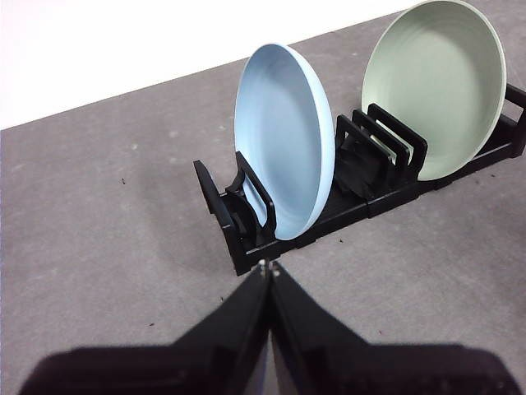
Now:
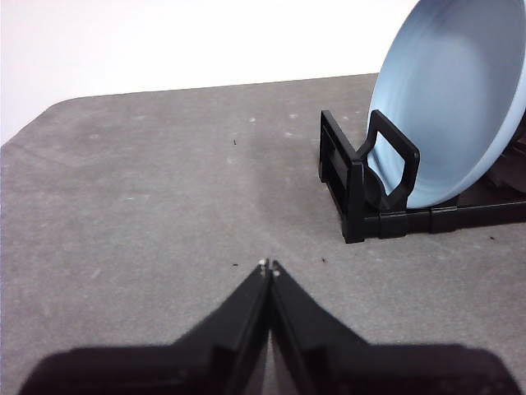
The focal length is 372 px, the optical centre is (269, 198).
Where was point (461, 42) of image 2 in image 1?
[288, 95]
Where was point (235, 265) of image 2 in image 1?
[152, 325]
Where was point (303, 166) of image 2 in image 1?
[192, 198]
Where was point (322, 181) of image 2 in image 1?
[211, 212]
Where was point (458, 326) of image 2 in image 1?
hidden
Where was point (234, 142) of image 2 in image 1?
[123, 181]
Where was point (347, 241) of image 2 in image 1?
[238, 274]
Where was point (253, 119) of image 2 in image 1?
[135, 146]
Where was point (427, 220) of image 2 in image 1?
[293, 241]
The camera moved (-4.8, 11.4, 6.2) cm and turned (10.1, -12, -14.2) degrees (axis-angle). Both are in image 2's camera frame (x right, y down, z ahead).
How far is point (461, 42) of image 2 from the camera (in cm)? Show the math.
Match in image 1: (288, 95)
Lens distortion: small
Without the rotation = (288, 95) rotated by (-10.1, 12, 14.2) degrees = (383, 177)
Shift in y = 177 − 42 = 135 px
Pixels from centre = 177 − 198 = -21 px
Depth = (focal length × move down − pixels from centre × move ahead) / shift = (372 × 11.4 − (-21) × 6.2) / 135 = (4240.8 − (-130.2)) / 135 = 4371 / 135 = 32.4 cm
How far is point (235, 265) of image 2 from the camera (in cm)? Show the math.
Match in image 1: (152, 325)
Lens distortion: small
Without the rotation = (152, 325) rotated by (-10.1, 12, 14.2) degrees = (192, 369)
Shift in y = 369 − 265 = 104 px
Pixels from centre = 369 − 198 = 171 px
Depth = (focal length × move down − pixels from centre × move ahead) / shift = (372 × 11.4 − 171 × 6.2) / 104 = (4240.8 − 1060.2) / 104 = 3180.6 / 104 = 30.6 cm
